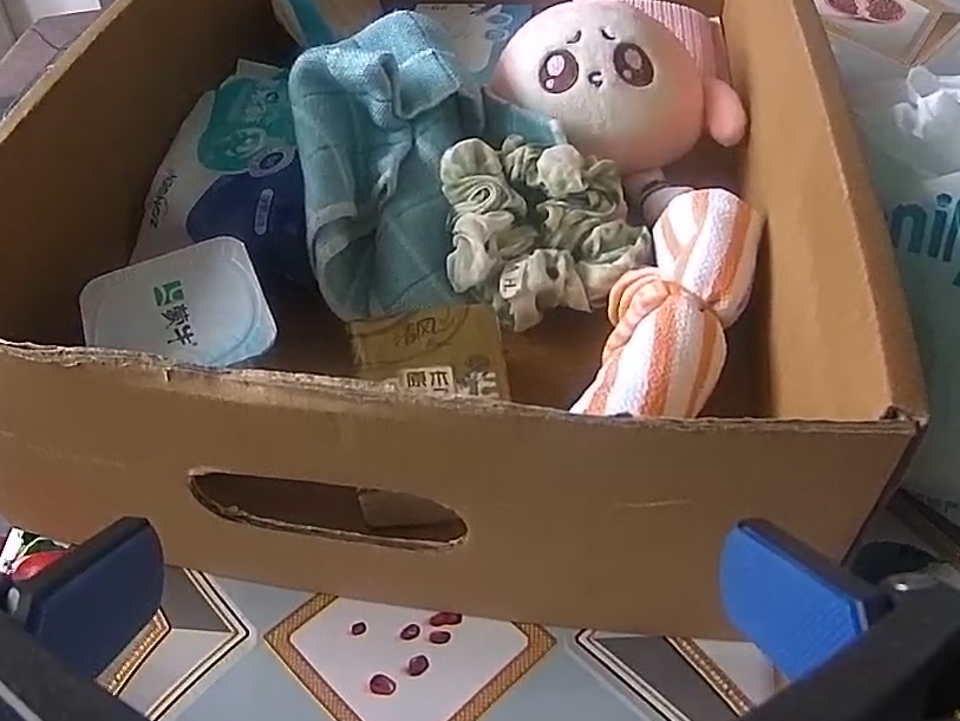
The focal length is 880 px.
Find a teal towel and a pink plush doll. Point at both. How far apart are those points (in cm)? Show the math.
Teal towel: pixel (378, 103), depth ≈ 36.7 cm
Pink plush doll: pixel (595, 66), depth ≈ 36.9 cm
Difference across the image ≈ 9.5 cm
Depth difference = 36.9 - 36.7 = 0.2 cm
Straight-line distance = √(difference across the image² + depth difference²) = √(9.5² + 0.2²) = 9.5 cm
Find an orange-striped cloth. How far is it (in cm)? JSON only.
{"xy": [660, 364], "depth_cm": 27.5}
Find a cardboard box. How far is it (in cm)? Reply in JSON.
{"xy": [588, 519], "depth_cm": 21.6}
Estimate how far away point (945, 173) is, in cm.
27.0
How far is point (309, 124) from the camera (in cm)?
36.0
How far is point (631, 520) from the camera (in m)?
0.21
